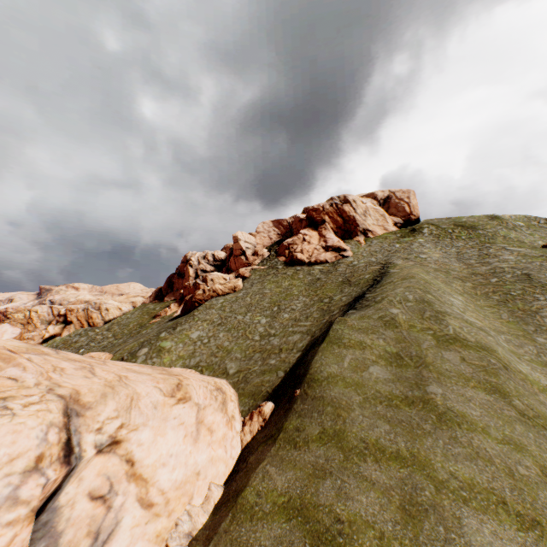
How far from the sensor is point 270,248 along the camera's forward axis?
6272cm

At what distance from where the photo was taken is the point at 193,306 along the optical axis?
44938mm

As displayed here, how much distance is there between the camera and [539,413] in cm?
1252

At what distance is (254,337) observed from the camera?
3216cm

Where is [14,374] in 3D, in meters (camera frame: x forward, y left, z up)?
(9.14, 8.64, -3.38)

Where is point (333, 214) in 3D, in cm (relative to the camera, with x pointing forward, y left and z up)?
(5812, -1281, 1244)

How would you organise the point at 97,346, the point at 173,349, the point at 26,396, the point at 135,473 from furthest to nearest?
the point at 97,346 → the point at 173,349 → the point at 135,473 → the point at 26,396

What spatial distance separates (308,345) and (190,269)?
4708 cm

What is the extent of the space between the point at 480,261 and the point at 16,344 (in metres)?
48.0

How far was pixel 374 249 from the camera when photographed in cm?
4938

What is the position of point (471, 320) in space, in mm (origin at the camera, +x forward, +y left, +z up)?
(20312, -14695, -3459)

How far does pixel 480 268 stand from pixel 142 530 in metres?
41.6

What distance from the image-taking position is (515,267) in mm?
33344

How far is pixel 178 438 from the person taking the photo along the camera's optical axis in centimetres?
1155

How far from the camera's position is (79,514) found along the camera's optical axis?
8039mm

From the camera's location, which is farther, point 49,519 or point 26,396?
point 26,396

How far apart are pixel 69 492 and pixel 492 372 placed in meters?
18.8

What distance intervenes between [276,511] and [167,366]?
2416 cm

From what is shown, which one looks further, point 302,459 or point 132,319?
point 132,319

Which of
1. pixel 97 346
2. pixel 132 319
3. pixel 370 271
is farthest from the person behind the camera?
pixel 132 319

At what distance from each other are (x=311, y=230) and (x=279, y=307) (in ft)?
83.7

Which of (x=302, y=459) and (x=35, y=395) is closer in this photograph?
(x=35, y=395)

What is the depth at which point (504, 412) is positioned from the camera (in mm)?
12203
